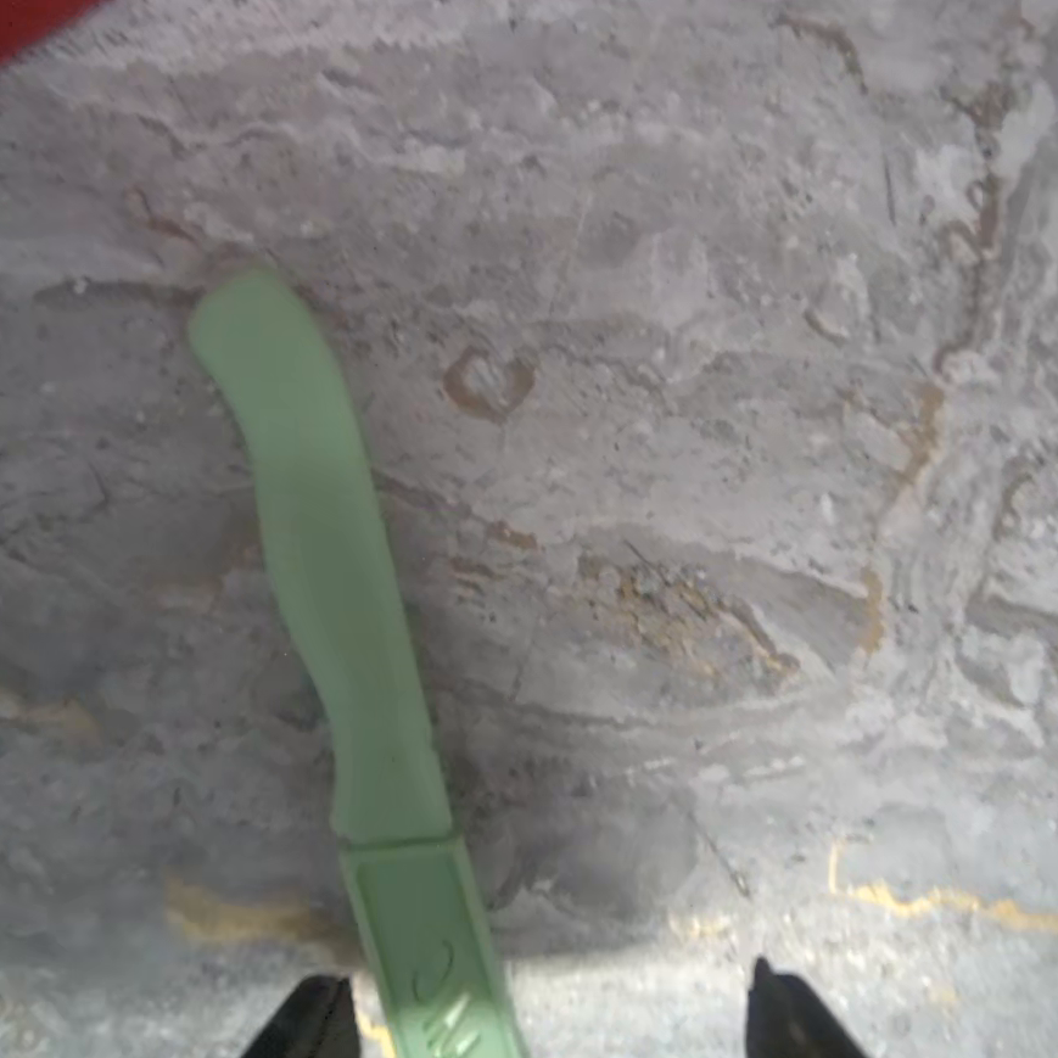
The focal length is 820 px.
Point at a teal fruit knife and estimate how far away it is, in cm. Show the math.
Location: (259, 345)
Endpoints: (332, 817), (443, 785)
Apparent size = sqrt((443 - 332)^2 + (817 - 785)^2) = 116 px
Physical size: about 1.9 cm
Distance = focal length * physical size / apparent size = 820 * 1.9 / 116 = 13.4 cm
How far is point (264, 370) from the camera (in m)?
0.132
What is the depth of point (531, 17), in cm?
13.7
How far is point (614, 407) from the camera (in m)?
0.139
